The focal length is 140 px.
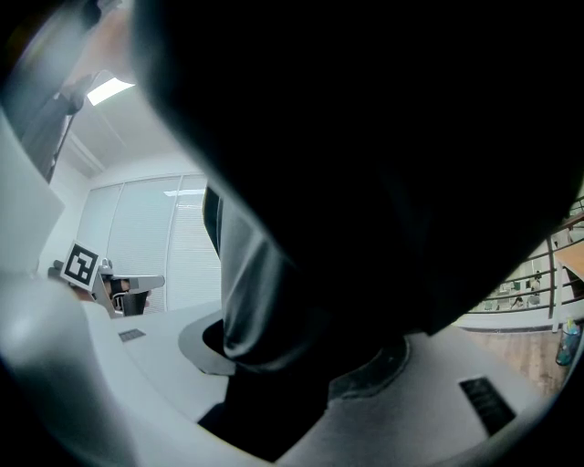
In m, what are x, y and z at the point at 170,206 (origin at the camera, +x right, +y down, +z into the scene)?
(-1.423, -0.287, 1.267)

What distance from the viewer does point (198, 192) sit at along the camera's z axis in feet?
4.653

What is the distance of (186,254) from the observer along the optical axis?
1.211m

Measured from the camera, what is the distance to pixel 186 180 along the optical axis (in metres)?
1.405

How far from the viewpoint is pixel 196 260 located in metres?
1.229

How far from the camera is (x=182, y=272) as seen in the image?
1.148m

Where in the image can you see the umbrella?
(365, 181)

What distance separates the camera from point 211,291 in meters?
1.193

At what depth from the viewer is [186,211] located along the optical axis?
1.320 m

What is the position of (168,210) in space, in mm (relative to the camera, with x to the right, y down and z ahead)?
(-1431, -243, 1250)

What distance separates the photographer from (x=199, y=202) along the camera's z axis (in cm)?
139.6
